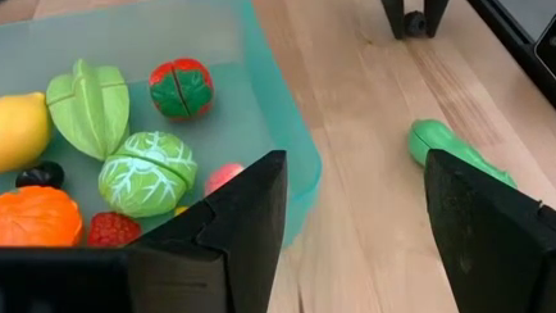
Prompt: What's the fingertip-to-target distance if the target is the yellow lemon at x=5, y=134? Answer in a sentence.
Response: The gap is 24.4 centimeters.

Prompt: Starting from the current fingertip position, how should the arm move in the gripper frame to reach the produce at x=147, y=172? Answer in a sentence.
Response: Move the gripper 10.3 centimeters to the left, 6.0 centimeters down and 10.3 centimeters forward.

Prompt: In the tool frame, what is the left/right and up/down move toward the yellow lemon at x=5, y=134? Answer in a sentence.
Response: To center the yellow lemon at x=5, y=134 on the tool axis, the gripper moves 20.0 centimeters to the left and 5.0 centimeters down.

